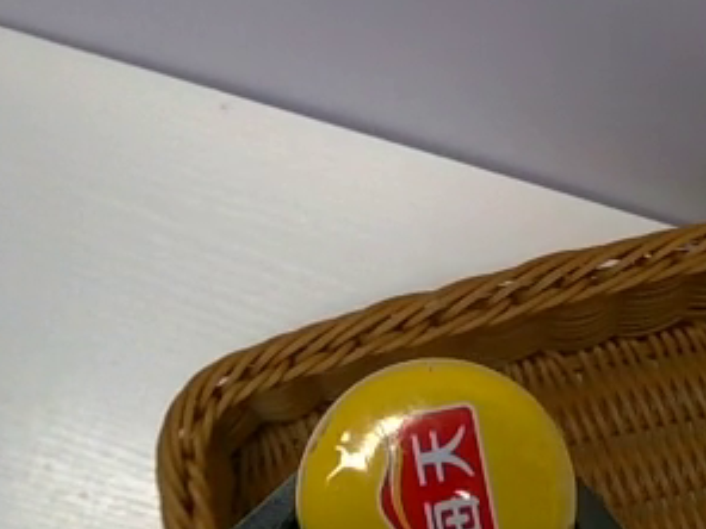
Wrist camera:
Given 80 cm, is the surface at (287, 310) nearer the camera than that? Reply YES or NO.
YES
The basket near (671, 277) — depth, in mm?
Estimated at 318 mm.
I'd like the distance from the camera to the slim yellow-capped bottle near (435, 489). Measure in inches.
4.1 in.
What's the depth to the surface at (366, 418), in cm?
The depth is 10.8 cm.
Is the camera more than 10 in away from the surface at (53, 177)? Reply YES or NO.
YES
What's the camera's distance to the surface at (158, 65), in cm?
Estimated at 39.8 cm.
